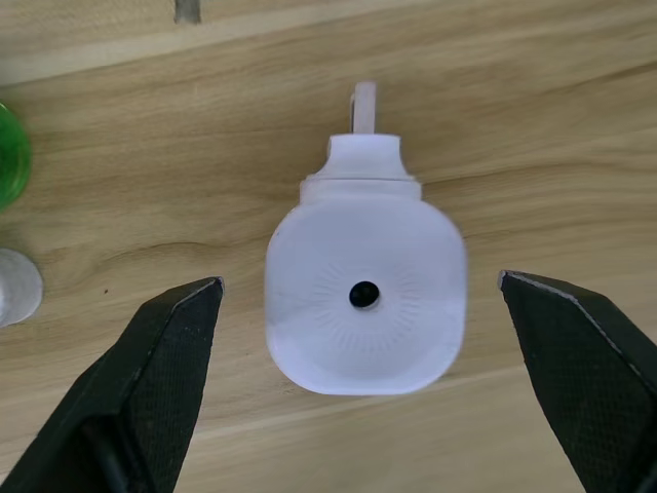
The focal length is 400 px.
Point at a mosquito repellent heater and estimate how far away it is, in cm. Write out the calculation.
Pixel: (365, 282)
Opposite edges: (272, 239), (461, 239)
Span in pixels = 461 - 272 = 189 px
Physical span ≈ 5.0 cm
Distance from the camera = focal length * physical span / span in pixels = 400 * 5.0 / 189 = 10.6 cm
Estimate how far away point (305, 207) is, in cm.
10.4
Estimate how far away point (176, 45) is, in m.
0.139
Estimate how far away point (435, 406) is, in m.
0.163
